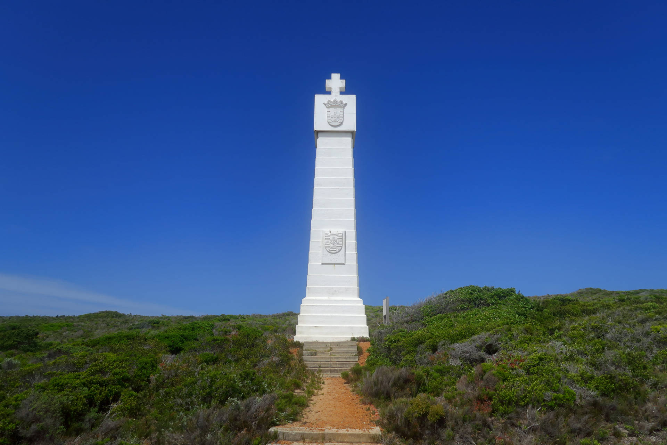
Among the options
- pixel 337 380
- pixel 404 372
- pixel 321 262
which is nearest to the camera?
pixel 404 372

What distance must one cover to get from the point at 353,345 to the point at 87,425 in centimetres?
843

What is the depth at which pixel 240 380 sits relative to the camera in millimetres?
7531

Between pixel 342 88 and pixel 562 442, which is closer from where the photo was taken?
pixel 562 442

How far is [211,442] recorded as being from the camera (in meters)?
5.48

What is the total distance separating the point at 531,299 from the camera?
68.7 ft

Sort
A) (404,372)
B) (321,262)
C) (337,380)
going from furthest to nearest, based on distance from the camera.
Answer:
(321,262) > (337,380) > (404,372)

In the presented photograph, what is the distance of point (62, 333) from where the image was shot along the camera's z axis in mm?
18688

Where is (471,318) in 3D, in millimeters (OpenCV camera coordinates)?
(4581, 3167, 13281)

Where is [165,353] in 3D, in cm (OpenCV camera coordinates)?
(-440, 344, 1054)

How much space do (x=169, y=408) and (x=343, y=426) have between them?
2.99m

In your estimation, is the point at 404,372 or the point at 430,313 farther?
the point at 430,313

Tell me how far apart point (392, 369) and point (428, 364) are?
0.86 metres

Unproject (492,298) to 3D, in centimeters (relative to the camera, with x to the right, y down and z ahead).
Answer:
(675, 320, 1700)

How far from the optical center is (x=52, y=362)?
7.93 metres

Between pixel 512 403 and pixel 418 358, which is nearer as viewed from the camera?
pixel 512 403

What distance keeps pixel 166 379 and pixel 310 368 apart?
4672 mm

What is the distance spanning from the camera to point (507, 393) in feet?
20.4

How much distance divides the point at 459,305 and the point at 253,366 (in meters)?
9.89

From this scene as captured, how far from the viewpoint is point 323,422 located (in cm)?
743

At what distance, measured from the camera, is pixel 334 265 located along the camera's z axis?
49.7ft

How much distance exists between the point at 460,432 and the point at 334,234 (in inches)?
393

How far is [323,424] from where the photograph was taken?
733cm
